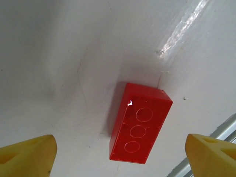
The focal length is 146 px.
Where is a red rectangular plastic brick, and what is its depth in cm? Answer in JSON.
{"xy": [140, 123], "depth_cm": 10.9}
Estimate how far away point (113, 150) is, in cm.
11.8
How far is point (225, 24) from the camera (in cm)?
10.5
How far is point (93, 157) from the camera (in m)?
0.151
